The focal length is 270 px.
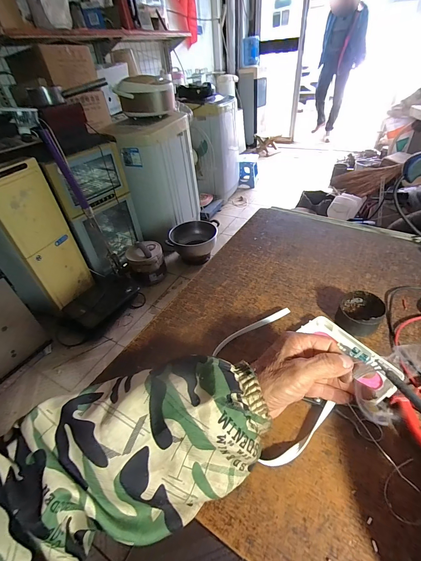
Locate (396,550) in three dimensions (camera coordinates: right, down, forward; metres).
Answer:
(0.163, 0.236, 0.232)

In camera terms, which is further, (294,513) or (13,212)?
(13,212)

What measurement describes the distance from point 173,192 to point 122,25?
1.262 metres

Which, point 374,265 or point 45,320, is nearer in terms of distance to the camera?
point 374,265

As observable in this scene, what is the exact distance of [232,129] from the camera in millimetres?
2305

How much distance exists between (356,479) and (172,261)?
166.9cm

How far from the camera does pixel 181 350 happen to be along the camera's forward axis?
37.7cm

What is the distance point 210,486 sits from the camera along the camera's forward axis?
237 millimetres

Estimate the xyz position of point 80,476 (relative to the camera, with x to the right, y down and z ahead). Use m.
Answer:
(-0.114, 0.172, 0.234)

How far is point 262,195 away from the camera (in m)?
2.609

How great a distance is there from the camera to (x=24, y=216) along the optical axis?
100.1cm

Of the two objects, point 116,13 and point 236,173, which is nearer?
point 116,13

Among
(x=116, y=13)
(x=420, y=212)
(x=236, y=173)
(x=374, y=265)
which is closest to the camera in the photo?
(x=374, y=265)

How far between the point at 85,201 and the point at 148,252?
404 mm

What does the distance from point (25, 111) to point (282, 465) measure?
1.381 meters

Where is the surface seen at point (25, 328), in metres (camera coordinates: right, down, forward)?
(-0.761, 0.199, 1.095)

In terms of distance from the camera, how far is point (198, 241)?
1.806 metres

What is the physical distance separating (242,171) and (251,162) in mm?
134

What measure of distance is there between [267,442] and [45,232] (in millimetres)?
1198

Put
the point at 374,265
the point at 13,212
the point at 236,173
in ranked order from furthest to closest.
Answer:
the point at 236,173 > the point at 13,212 > the point at 374,265

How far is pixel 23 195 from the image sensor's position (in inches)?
38.86

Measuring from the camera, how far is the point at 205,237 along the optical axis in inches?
70.48

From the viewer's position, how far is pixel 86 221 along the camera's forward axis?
1347mm
